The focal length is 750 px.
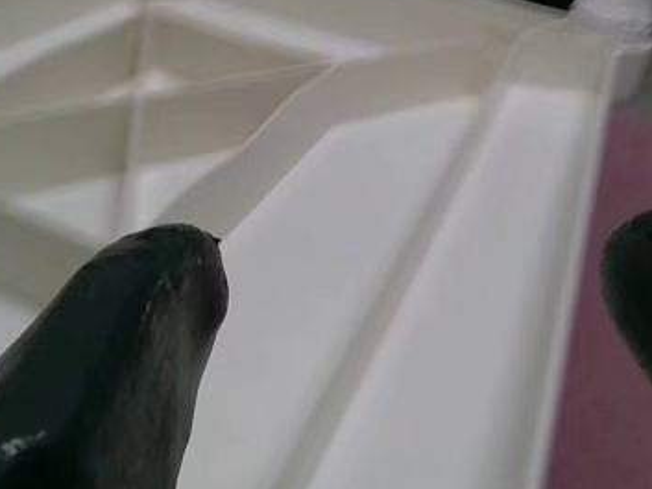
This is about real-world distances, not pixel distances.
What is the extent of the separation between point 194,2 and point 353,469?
29.4 centimetres

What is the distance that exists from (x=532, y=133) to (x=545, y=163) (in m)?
0.03

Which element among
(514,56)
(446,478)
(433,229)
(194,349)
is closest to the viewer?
(194,349)

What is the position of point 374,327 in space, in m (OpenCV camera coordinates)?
(0.014, 0.023, 0.212)

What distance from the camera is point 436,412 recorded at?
0.623 feet

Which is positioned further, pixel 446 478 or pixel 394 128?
pixel 394 128

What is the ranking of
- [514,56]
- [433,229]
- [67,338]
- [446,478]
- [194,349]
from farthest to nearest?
1. [514,56]
2. [433,229]
3. [446,478]
4. [194,349]
5. [67,338]

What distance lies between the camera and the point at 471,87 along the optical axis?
0.35 meters

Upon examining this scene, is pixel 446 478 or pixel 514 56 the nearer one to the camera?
pixel 446 478

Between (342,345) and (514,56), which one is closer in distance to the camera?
(342,345)

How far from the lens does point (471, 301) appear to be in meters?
0.23

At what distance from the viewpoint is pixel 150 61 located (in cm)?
33.9

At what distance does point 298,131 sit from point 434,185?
5.6 cm

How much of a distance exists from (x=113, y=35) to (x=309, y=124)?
0.11 meters

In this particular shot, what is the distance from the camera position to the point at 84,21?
1.108ft

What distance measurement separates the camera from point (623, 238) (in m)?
0.10

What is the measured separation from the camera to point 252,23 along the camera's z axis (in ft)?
1.26

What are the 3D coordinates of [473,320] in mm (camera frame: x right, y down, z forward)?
(44, 22, 220)

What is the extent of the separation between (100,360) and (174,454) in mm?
25

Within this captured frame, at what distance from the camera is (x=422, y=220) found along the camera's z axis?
25.8cm

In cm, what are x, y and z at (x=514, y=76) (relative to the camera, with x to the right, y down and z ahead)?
(9.3, -8.3, 35.4)

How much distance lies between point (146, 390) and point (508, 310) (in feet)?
0.55

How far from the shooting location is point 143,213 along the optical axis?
23.8 cm
